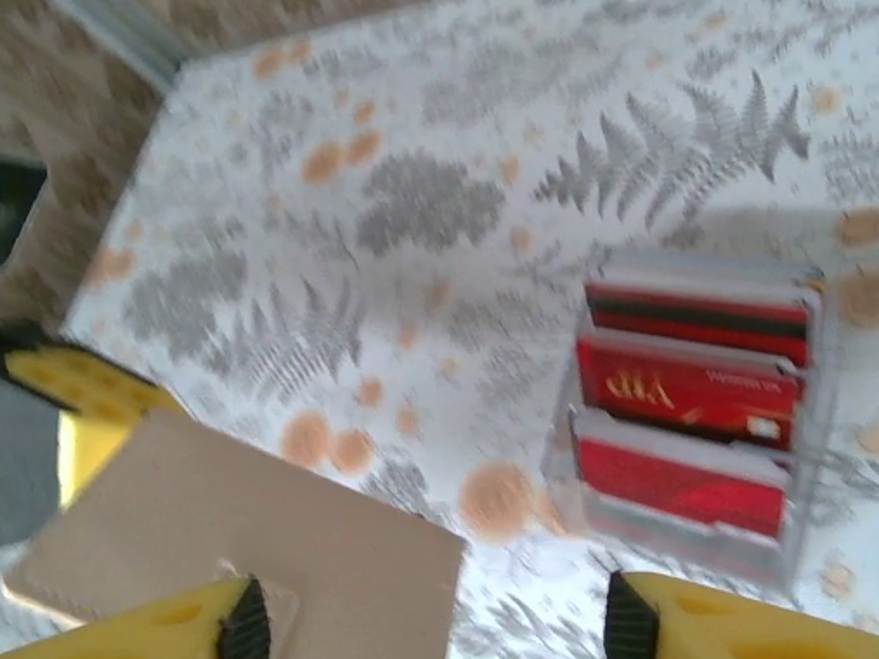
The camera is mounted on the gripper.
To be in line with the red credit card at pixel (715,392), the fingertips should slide 11.8cm to the right.
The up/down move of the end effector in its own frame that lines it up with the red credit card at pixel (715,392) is 6.3cm down.
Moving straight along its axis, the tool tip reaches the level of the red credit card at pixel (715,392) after 17.4cm.
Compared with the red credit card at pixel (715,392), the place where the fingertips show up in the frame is lower.
